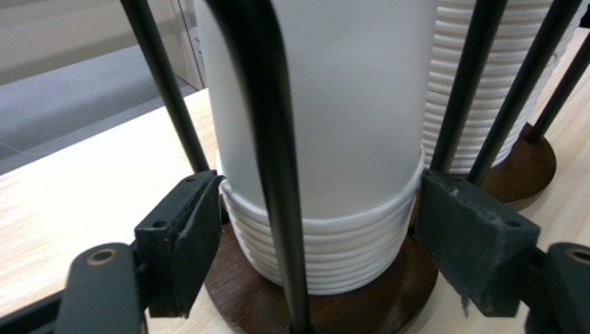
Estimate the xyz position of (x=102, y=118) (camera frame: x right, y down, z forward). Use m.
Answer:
(-0.916, -0.230, 1.424)

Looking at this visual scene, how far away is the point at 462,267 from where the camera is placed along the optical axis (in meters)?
0.074

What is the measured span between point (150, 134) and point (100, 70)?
2.032 meters

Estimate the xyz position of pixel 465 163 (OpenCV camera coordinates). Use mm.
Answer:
(85, -2, 150)

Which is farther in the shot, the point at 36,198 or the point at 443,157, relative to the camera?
the point at 36,198

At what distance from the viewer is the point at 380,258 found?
100 millimetres

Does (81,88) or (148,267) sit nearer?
(148,267)

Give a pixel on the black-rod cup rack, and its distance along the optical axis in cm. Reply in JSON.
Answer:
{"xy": [278, 139], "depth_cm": 4.0}

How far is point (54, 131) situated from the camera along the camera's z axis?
1.366 meters

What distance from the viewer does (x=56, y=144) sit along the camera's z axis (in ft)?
4.241

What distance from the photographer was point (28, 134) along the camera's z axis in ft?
4.453

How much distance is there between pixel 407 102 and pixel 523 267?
0.138 ft

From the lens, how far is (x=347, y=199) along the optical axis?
0.253 ft

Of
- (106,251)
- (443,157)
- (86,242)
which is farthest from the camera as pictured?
(86,242)

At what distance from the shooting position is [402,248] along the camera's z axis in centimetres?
12.7

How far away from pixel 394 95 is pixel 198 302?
11.6 cm

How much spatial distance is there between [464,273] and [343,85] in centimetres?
5.6

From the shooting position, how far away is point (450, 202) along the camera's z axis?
78mm
